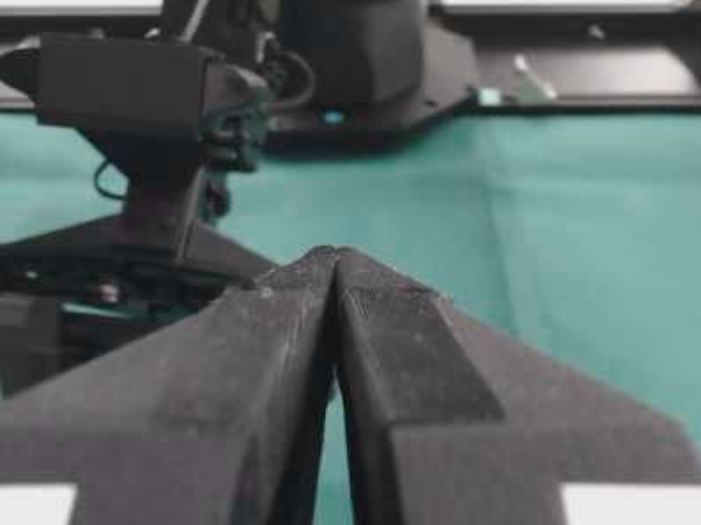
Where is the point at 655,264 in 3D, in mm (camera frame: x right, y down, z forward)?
(158, 1, 588)

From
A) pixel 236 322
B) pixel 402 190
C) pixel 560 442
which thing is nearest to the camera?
pixel 560 442

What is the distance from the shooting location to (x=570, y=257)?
1.932 feet

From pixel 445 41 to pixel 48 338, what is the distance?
44.4 centimetres

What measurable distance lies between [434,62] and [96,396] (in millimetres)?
675

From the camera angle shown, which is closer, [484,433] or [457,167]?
[484,433]

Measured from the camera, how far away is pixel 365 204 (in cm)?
62.2

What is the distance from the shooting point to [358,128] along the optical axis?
657 mm

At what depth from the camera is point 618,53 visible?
79.1 cm

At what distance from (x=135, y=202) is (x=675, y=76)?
0.494 meters

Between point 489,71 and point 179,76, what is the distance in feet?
1.421

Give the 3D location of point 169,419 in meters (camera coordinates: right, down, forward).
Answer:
(-0.010, 0.009, 0.064)

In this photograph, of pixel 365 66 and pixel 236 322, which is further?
pixel 365 66

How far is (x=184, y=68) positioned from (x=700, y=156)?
16.18 inches

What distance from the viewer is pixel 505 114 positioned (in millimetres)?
706

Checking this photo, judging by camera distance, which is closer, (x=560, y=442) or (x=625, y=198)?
(x=560, y=442)

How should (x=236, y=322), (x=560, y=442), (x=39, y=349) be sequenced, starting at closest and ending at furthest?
1. (x=560, y=442)
2. (x=236, y=322)
3. (x=39, y=349)

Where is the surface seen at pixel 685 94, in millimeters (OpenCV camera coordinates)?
(217, -109, 733)

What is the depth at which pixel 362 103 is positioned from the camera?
0.678 m

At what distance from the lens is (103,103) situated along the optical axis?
0.353m

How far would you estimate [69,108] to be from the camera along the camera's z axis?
0.353m

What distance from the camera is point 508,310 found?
54.9 centimetres
